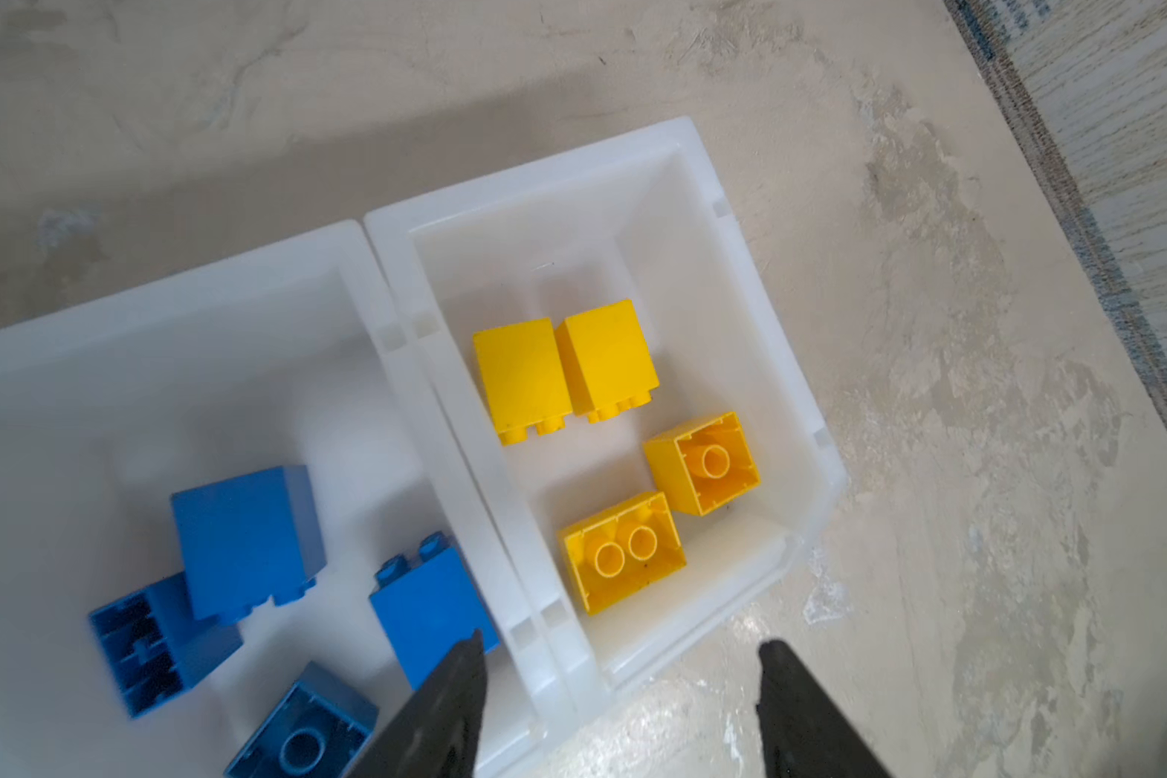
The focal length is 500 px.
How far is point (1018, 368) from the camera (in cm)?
33.7
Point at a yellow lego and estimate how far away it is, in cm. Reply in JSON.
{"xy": [622, 546], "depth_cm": 21.5}
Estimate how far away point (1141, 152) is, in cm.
36.4
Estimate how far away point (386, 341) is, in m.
0.14
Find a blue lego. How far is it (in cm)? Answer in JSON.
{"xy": [166, 649], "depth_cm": 15.1}
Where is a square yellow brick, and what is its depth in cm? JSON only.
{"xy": [523, 376], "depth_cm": 19.9}
